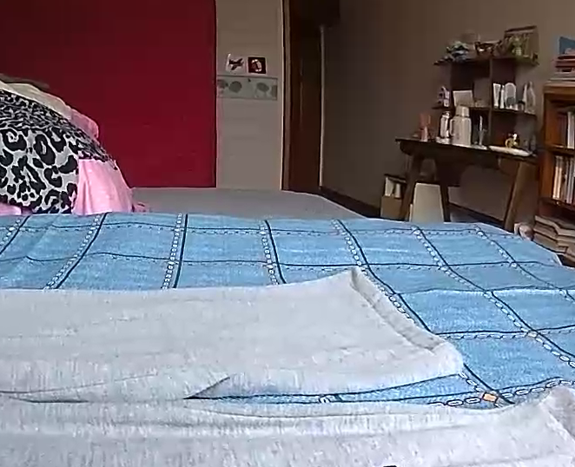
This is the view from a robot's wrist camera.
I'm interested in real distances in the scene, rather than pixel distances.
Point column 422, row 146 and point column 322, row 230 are 2.81 meters apart.
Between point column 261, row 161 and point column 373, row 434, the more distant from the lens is point column 261, row 161.
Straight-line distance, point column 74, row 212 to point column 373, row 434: 1.06 meters.
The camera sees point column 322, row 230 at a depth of 0.87 meters.
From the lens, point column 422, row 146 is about 3.47 meters away.
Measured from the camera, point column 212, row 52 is 3.67 meters away.
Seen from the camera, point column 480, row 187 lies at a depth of 3.44 meters.
